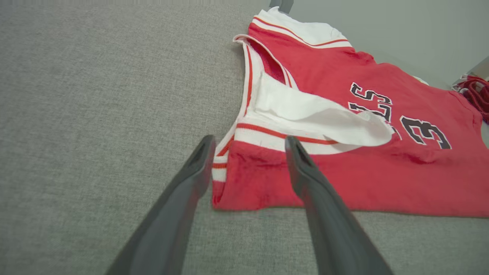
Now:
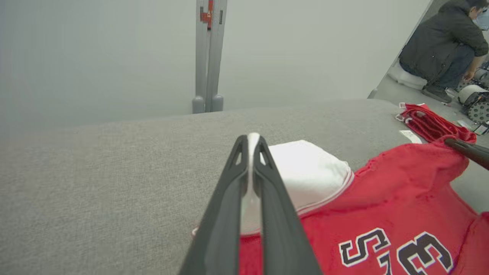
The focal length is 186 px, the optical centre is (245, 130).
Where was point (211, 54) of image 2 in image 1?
out of view
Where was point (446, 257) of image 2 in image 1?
[446, 145]
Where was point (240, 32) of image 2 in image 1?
out of view
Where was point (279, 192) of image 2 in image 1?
on the gripper
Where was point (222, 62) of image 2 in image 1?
out of view
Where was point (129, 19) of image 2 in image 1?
out of view
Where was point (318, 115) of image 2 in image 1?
[374, 47]
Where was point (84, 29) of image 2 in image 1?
out of view
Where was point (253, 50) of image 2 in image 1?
out of view
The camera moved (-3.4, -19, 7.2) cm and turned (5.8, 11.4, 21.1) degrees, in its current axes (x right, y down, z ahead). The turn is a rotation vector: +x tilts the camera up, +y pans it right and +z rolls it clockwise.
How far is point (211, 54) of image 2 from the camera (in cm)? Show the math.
In image 1: out of view, so can't triangulate
Depth ≈ 56.7 cm
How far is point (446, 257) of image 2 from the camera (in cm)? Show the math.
In image 1: (446, 145)
Lens distortion: too large to triangulate
Depth ≈ 20.0 cm
